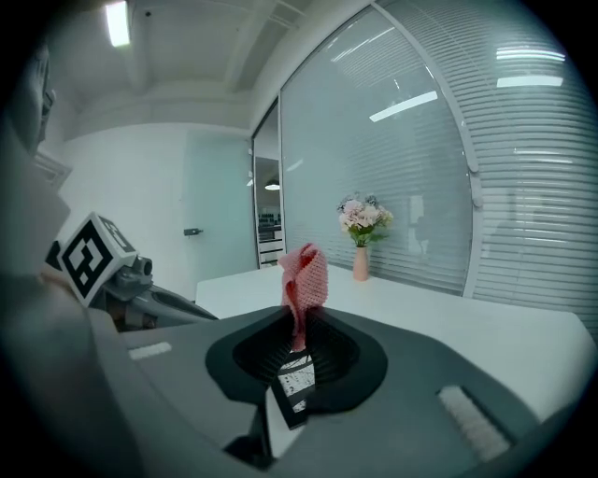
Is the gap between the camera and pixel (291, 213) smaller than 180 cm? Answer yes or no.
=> Yes
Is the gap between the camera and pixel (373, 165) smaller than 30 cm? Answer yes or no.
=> No
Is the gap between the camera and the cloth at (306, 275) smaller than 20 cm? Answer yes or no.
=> Yes
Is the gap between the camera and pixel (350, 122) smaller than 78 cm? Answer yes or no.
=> Yes
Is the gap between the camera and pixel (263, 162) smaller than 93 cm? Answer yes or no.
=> No
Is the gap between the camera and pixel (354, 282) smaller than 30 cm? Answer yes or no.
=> No
